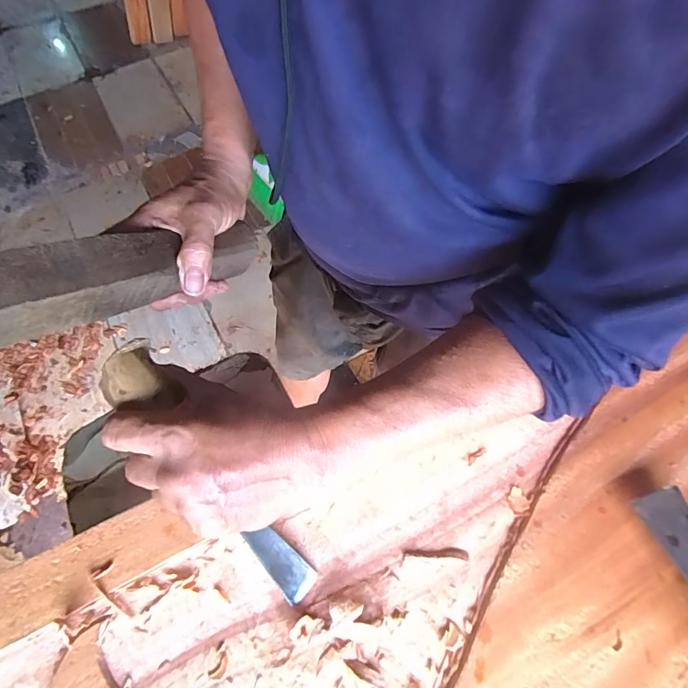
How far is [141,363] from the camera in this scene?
0.960ft

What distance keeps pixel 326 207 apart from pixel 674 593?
0.353 metres

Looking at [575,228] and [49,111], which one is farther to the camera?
[49,111]

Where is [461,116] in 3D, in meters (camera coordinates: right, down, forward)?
(0.055, -0.111, 0.216)

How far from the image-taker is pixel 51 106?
1.795 m

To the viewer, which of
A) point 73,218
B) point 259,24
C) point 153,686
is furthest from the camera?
point 73,218

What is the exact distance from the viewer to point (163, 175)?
5.548 feet

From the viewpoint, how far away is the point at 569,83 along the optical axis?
0.182 metres

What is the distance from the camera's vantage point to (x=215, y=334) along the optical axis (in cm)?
139.1

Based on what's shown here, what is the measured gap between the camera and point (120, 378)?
0.283 m

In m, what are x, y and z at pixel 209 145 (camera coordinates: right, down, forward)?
(-0.121, -0.178, 0.377)

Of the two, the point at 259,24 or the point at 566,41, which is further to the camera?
the point at 259,24

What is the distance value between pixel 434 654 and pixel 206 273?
0.304 metres

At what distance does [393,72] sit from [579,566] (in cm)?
33.5

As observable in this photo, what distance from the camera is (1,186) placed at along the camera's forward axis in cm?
160.8

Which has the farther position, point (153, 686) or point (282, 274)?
point (282, 274)

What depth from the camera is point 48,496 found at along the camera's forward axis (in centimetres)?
115.2

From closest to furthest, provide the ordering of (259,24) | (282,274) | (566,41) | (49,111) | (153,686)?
(566,41) < (259,24) < (153,686) < (282,274) < (49,111)

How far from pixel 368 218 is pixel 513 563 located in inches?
10.23

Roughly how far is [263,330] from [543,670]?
1.196m

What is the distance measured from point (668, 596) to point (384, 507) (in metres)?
0.190

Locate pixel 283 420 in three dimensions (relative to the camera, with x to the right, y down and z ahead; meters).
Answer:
(-0.043, 0.050, 0.302)

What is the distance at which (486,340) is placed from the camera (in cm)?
31.3
